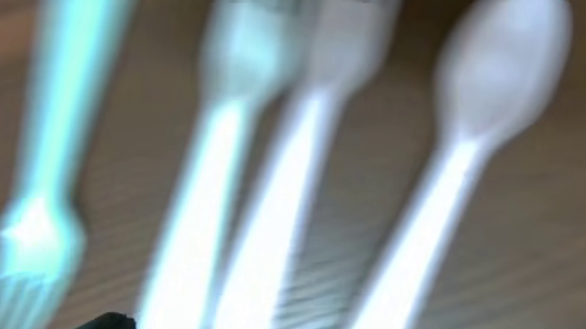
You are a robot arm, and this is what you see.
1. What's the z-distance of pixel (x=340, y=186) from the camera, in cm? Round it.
Its depth is about 18 cm.
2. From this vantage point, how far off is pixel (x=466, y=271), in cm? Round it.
That's 18 cm.
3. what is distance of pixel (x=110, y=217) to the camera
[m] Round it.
Depth: 0.20 m.
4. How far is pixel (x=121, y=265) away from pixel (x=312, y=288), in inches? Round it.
Estimated: 3 in.
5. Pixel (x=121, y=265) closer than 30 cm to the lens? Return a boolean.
True
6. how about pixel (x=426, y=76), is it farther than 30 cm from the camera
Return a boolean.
False
